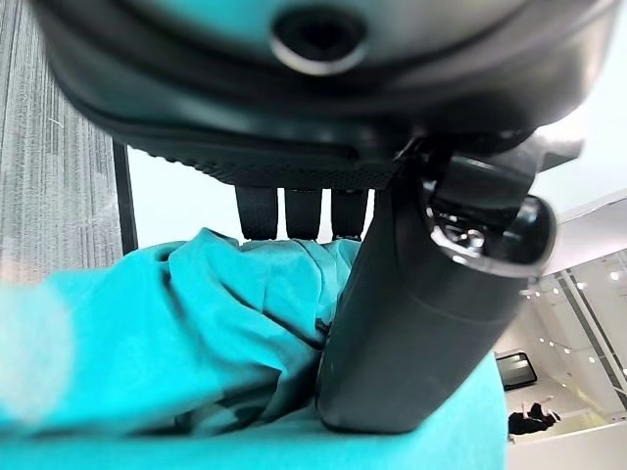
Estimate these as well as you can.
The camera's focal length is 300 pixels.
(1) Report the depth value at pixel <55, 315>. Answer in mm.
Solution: Somewhere near 98mm.
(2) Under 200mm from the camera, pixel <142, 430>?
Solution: Yes
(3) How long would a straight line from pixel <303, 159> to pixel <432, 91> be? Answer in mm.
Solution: About 29mm, straight-line.
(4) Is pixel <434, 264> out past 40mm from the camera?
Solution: Yes
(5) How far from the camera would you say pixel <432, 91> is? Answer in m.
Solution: Pixel <432, 91> sits about 0.052m away.
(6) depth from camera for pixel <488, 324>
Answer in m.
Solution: Close to 0.068m.
